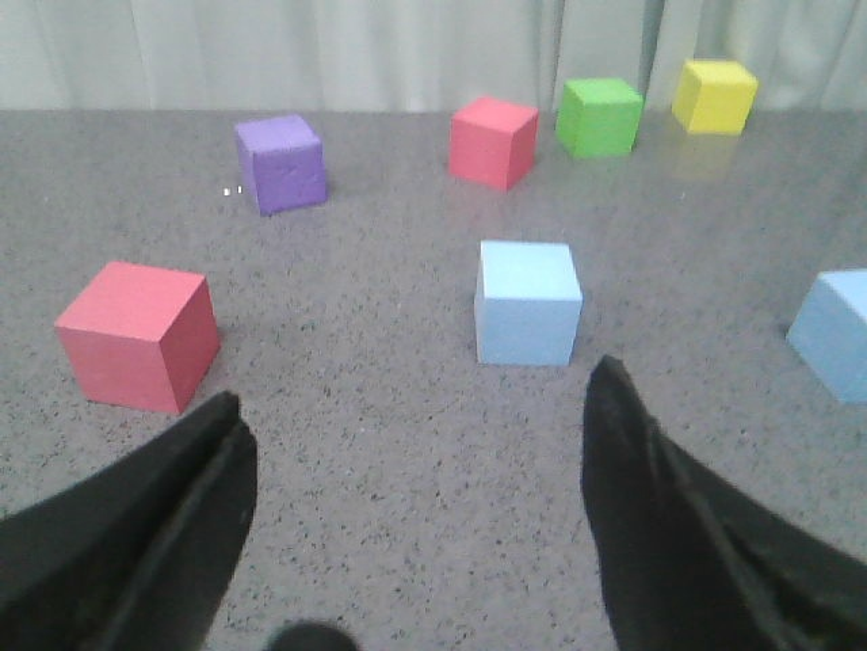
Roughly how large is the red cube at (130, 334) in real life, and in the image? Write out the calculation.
Physical size ≈ 9.4 cm
Endpoints: (56, 323), (217, 349)
Apparent size = √((217 - 56)² + (349 - 323)²) = 163 px
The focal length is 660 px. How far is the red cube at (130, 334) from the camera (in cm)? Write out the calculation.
Depth = focal length · physical size / apparent size = 660 · 9.4 / 163 = 38.1 cm
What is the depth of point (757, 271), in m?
0.53
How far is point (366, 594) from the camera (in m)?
0.31
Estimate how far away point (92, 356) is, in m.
0.37
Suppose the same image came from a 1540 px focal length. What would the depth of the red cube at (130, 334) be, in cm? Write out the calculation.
Depth = focal length · physical size / apparent size = 1540 · 9.4 / 163 = 88.8 cm
